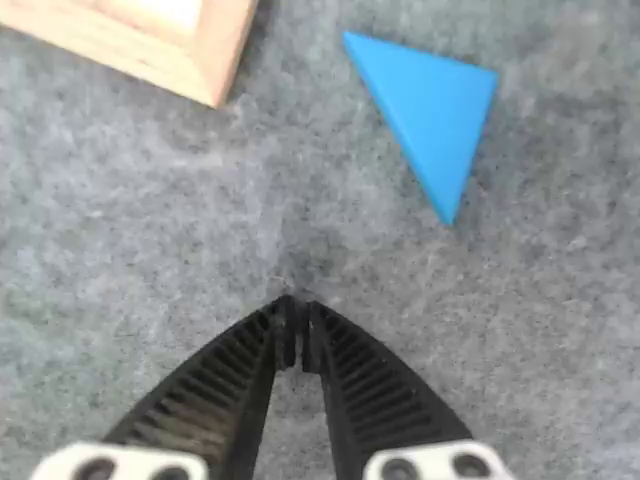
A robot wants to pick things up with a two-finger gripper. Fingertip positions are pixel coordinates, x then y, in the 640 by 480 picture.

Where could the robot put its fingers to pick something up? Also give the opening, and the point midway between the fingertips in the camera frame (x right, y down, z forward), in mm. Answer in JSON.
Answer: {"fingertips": [[349, 161], [529, 51]], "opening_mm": 47, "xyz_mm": [24, -30, 103]}

